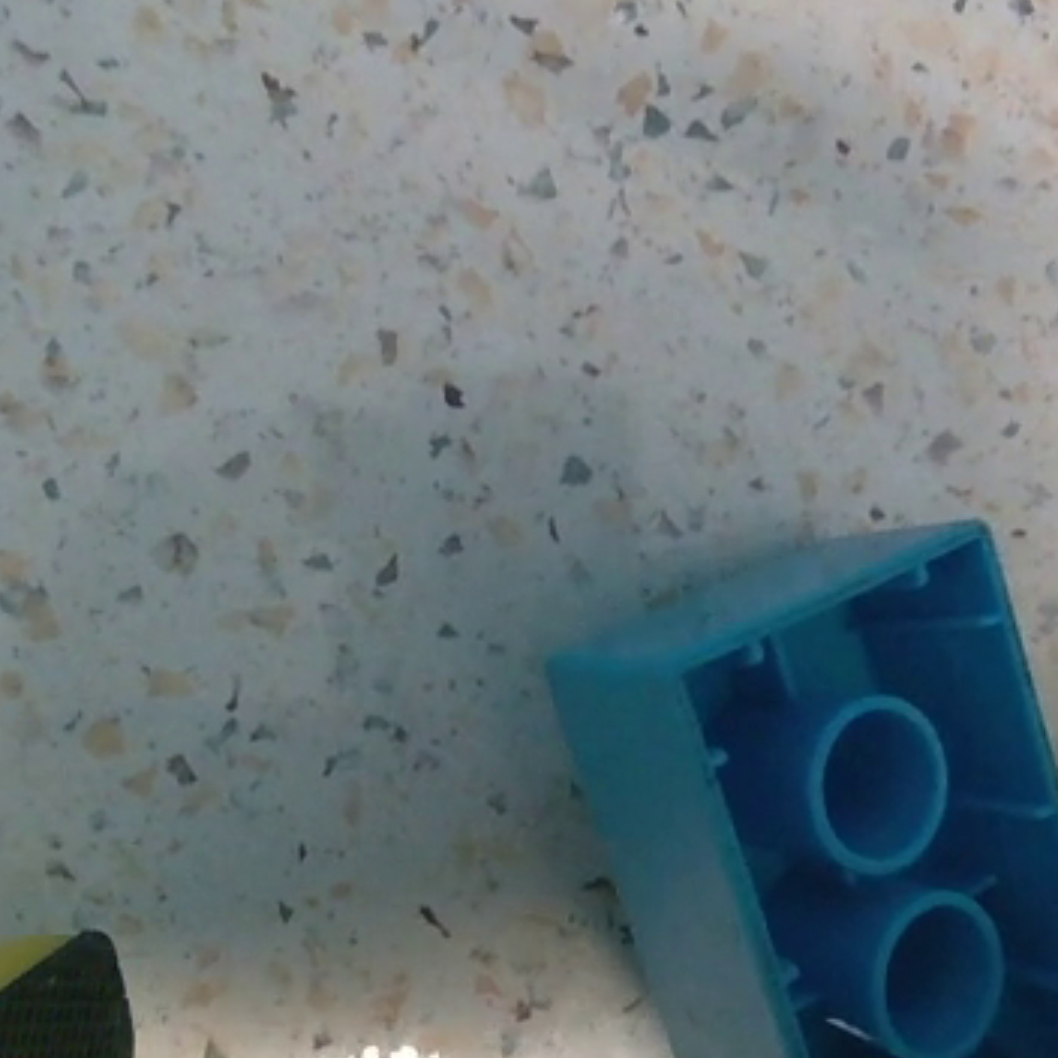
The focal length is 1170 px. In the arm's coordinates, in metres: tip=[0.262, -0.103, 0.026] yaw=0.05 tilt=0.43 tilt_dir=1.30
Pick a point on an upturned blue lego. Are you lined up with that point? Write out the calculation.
Upturned blue lego: pixel (870, 1026)
Where the gripper would land: (588, 925)
Error right in the picture ≈ 0.019 m
Error up in the picture ≈ -0.001 m
Picture right, in the arm's axes = (cos(yaw), sin(yaw)) = (cos(0.05), sin(0.05)) = (0.999, 0.050)
Picture up, in the arm's axes = (-sin(yaw), cos(yaw)) = (-0.050, 0.999)
Move = error right × picture right + error up × picture up = 0.019 × (0.999, 0.050) + (-0.001) × (-0.050, 0.999) = (0.019, 0.000) m
New position = tip + move = (0.262, -0.103) + (0.019, 0.000) = (0.281, -0.103) m
Length of the move = √(0.019² + 0.000²) = 0.019 m
Lined up (within 0.02 m)? 0.019 < 0.02, so yes
